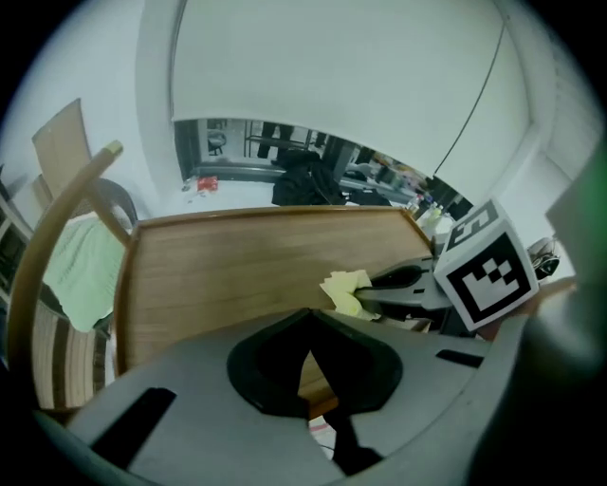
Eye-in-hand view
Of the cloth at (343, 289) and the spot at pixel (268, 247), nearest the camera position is the cloth at (343, 289).
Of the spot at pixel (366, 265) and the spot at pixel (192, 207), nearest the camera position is the spot at pixel (366, 265).
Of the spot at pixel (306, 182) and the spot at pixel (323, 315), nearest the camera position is the spot at pixel (323, 315).
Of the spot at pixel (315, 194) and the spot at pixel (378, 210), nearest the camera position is the spot at pixel (378, 210).
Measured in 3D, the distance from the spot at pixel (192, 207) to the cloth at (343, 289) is 28.9 inches.
